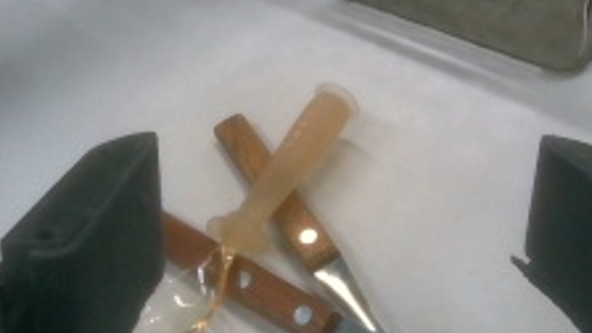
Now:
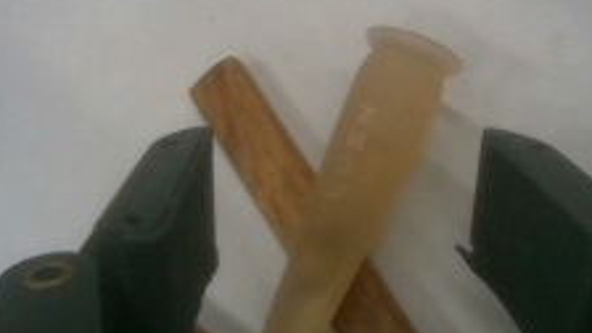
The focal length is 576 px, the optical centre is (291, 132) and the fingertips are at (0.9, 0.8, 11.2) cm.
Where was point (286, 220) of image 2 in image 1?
[258, 174]
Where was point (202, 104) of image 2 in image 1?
[220, 133]
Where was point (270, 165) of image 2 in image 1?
[254, 154]
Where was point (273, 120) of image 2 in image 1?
[258, 138]
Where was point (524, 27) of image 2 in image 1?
[396, 112]
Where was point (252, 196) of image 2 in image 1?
[241, 170]
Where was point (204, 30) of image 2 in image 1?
[225, 109]
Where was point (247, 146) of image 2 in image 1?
[243, 148]
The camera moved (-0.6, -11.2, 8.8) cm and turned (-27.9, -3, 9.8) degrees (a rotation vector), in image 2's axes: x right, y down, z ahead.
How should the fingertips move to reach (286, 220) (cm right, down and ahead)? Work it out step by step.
In image 1: (258, 174)
Lens distortion: small
With the camera's turn undone = (258, 174) rotated by (27.9, 3, -9.8) degrees = (270, -117)
Parallax in y = -117 - 220 = -337 px
Pixels from centre = -117 - 132 = -249 px
Depth = (focal length * move down - pixels from centre * move ahead) / parallax = (576 * (-11.2) - (-249) * 8.8) / (-337) = (-6451.2 - (-2191.2)) / (-337) = -4260 / (-337) = 12.6 cm
Right of the camera = (x - centre x) * depth / focal length = (286 - 291) * 12.6 / 576 = -0.1 cm
Down from the camera = (y - centre y) * depth / focal length = (220 - 132) * 12.6 / 576 = 1.9 cm
From the fingertips = (right, down, depth) - fingertips = (-0.1, 1.9, 12.6) - (0.9, 0.8, 11.2) = (-1.0, 1.1, 1.4) cm
Between the fingers? maybe
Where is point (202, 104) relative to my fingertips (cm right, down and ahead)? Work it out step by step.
In image 1: (220, 133)
Lens distortion: small
With the camera's turn undone = (220, 133) rotated by (27.9, 3, -9.8) degrees = (219, -157)
Parallax in y = -157 - 104 = -261 px
Pixels from centre = -157 - 132 = -289 px
Depth = (focal length * move down - pixels from centre * move ahead) / parallax = (576 * (-11.2) - (-289) * 8.8) / (-261) = (-6451.2 - (-2543.2)) / (-261) = -3908 / (-261) = 15.0 cm
Right of the camera = (x - centre x) * depth / focal length = (202 - 291) * 15.0 / 576 = -2.3 cm
Down from the camera = (y - centre y) * depth / focal length = (104 - 132) * 15.0 / 576 = -0.7 cm
From the fingertips = (right, down, depth) - fingertips = (-2.3, -0.7, 15.0) - (0.9, 0.8, 11.2) = (-3.2, -1.5, 3.8) cm
Between the fingers? no
